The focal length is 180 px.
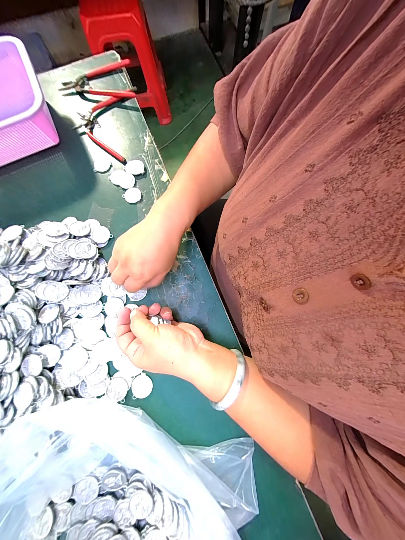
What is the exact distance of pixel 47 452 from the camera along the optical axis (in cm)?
19.5

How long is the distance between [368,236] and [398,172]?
0.040 metres

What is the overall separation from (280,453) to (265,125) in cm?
34.6

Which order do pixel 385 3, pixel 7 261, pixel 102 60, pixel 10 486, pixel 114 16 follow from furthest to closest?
1. pixel 114 16
2. pixel 102 60
3. pixel 7 261
4. pixel 10 486
5. pixel 385 3

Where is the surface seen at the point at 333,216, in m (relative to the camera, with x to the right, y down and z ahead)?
(0.103, -0.041, 0.137)

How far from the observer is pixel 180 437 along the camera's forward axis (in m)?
0.237

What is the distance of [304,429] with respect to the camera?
0.606 ft

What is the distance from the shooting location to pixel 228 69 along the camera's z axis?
4.995 feet

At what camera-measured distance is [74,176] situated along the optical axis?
32.7 centimetres

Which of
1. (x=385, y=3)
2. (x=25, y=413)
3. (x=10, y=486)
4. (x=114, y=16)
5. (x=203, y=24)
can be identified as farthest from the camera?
(x=203, y=24)

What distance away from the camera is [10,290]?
0.242 metres

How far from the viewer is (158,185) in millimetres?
322

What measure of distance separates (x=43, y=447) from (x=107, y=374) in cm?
8.3

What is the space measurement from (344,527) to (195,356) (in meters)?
0.190

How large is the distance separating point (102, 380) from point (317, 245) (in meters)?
0.313

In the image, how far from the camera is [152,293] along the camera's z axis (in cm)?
28.1

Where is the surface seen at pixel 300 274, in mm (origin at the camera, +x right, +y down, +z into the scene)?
(87, 4, 157)

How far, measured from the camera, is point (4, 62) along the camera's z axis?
0.312 metres

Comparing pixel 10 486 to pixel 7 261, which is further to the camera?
pixel 7 261

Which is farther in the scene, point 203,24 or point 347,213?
point 203,24

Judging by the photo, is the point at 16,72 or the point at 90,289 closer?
the point at 90,289

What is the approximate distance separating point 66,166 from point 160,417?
17.88 inches

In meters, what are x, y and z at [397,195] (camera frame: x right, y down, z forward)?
(0.122, -0.046, 0.110)
